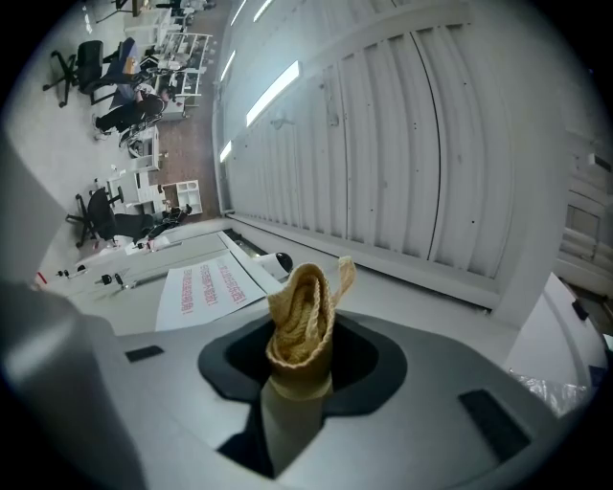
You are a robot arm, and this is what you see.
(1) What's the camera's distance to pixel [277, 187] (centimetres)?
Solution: 212.3 centimetres.
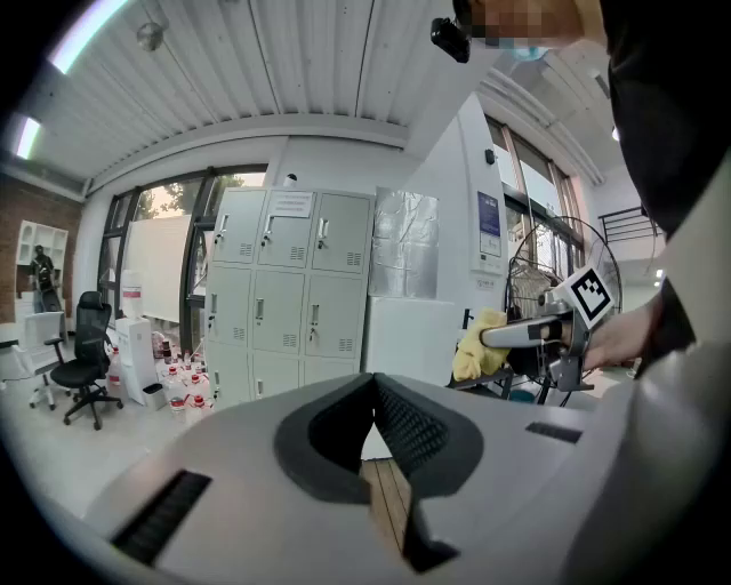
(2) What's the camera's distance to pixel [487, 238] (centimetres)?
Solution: 149.6 centimetres.
